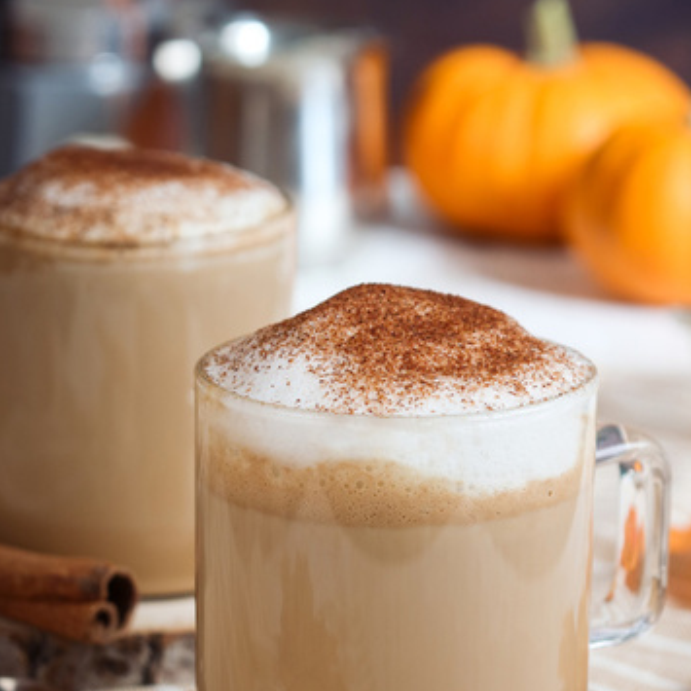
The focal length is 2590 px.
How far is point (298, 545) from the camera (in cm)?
49.9
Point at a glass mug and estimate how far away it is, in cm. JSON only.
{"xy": [403, 602], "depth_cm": 50.0}
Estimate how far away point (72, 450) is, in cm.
61.3
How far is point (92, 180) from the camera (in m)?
0.612
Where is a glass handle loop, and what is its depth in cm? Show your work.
Location: (635, 536)
Opposite edges: (627, 639), (639, 433)
Size in the image = sqrt((639 - 627)^2 + (639 - 433)^2) = 206 px
Actual size ≈ 4.5 cm
Distance from the camera = focal length * actual size / size in the image = 2590 * 4.5 / 206 = 56.6 cm
